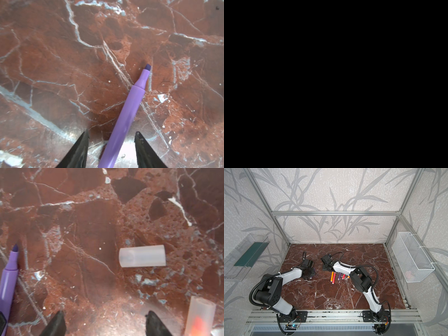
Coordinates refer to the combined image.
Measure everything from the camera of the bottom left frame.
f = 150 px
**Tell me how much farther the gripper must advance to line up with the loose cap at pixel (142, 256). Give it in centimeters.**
3.9 centimeters.

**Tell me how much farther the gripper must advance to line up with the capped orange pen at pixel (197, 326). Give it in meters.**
0.006 meters.

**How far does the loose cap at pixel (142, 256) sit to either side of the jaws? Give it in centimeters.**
Right: 3.3 centimeters.

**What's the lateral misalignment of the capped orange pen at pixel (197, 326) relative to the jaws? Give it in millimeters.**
Right: 69 millimeters.

